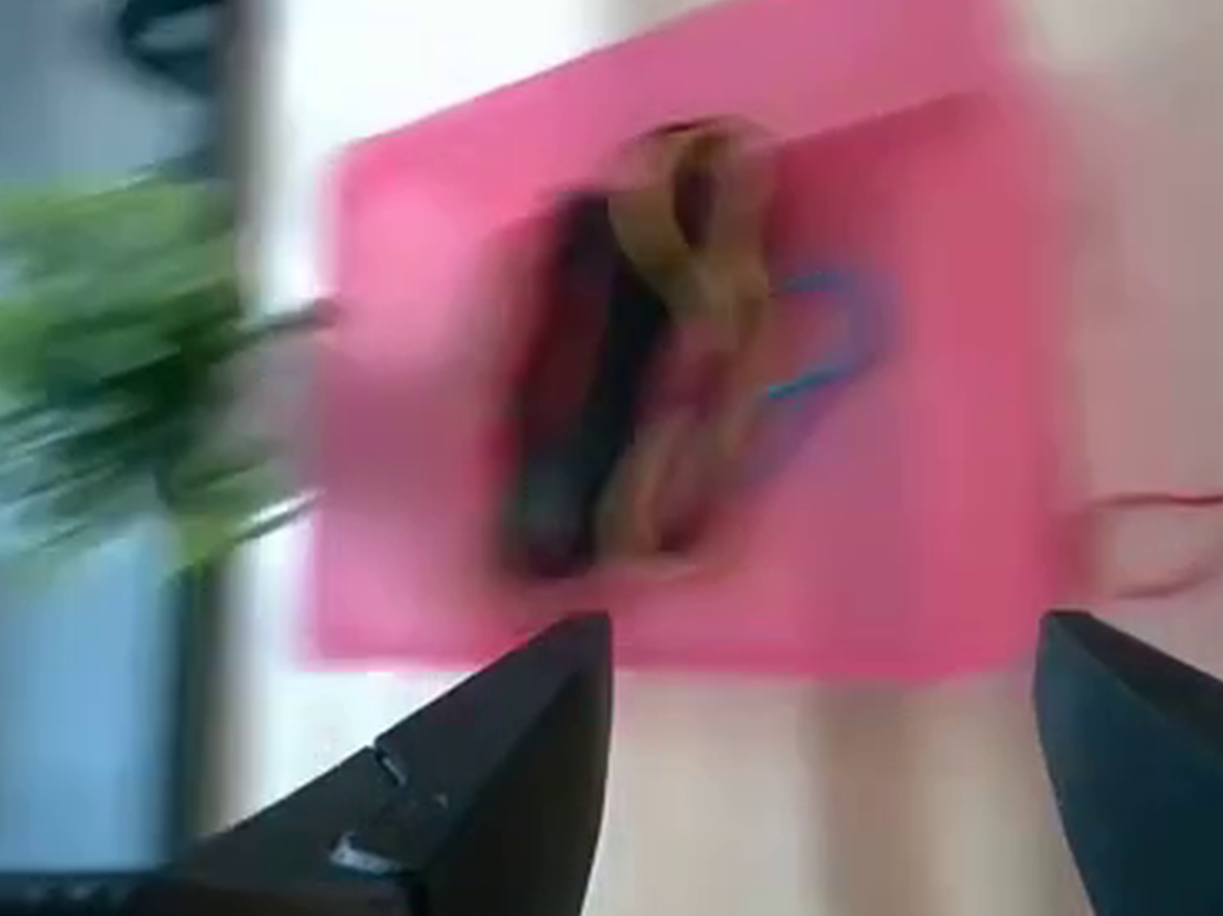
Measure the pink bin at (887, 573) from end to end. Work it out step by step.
Actual span ≈ 20.0 cm
Endpoints: (690, 18), (690, 670)
Span in pixels = 670 - 18 = 652 px
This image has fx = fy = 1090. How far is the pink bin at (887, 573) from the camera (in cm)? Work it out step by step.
Distance from the camera = focal length · actual span / span in pixels = 1090 · 20.0 / 652 = 33.4 cm
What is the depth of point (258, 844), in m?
0.06
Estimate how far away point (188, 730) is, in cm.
49.7
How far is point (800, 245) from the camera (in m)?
0.35
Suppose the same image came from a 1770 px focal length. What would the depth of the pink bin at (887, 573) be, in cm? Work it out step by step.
Distance from the camera = focal length · actual span / span in pixels = 1770 · 20.0 / 652 = 54.3 cm
